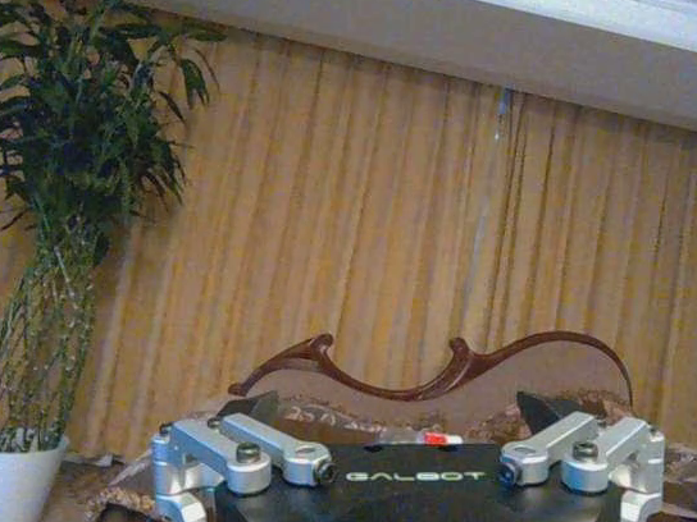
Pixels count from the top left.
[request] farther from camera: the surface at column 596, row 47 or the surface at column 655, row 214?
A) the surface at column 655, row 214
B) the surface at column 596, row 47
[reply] A
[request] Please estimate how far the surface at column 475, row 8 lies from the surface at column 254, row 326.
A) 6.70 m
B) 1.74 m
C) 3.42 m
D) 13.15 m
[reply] B
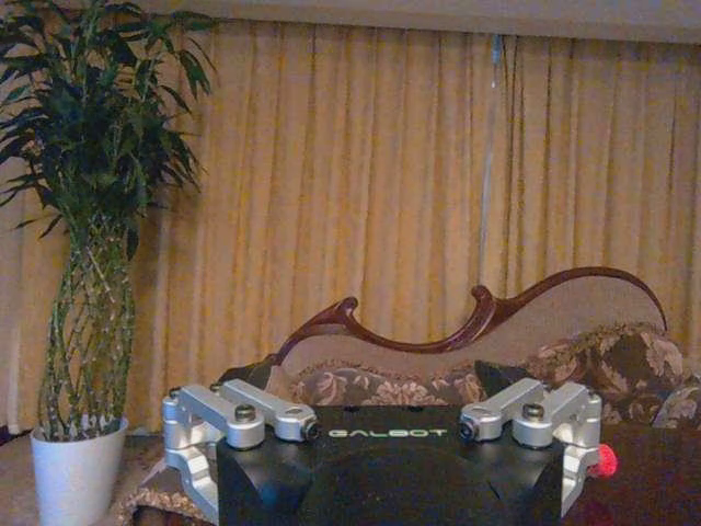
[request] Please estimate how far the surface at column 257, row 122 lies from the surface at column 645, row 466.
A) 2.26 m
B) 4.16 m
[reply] A
